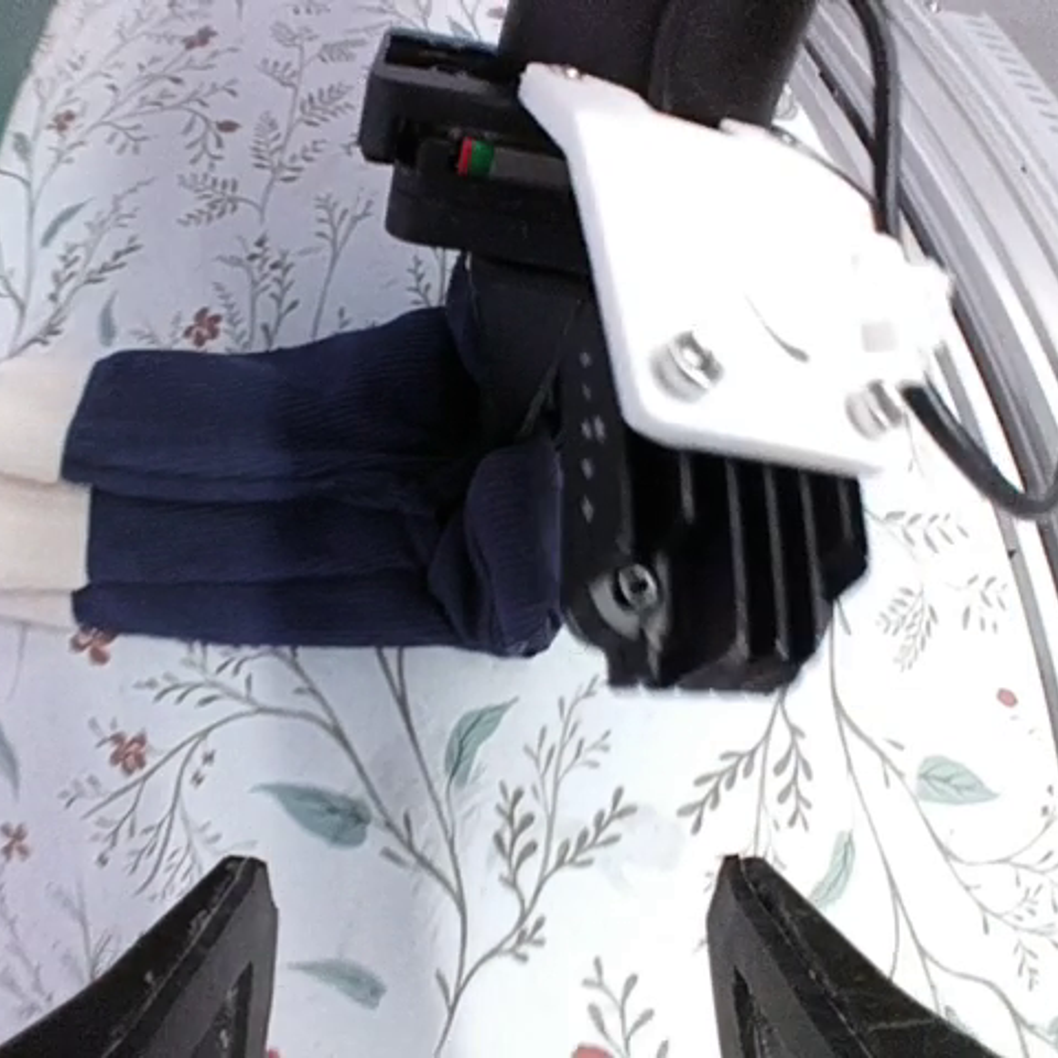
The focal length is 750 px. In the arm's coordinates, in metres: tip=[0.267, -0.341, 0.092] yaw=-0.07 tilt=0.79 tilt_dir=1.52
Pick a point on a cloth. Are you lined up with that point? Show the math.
Cloth: pixel (314, 494)
Where the gripper would land if lowered straight down: (506, 842)
Error right in the image: about -0.048 m
Error up in the image: about 0.086 m
Image right, in the arm's axes = (cos(yaw), sin(yaw)) = (cos(-0.07), sin(-0.07)) = (0.998, -0.070)
Image up, in the arm's axes = (-sin(yaw), cos(yaw)) = (0.070, 0.998)
Move = error right * image right + error up * image up = -0.048 * (0.998, -0.070) + 0.086 * (0.070, 0.998) = (-0.042, 0.089) m
New position = tip + move = (0.267, -0.341) + (-0.042, 0.089) = (0.225, -0.252) m
Distance to move = sqrt((-0.042)^2 + 0.089^2) = 0.098 m
Lined up (within 0.02 m)? 0.098 >= 0.02, so no
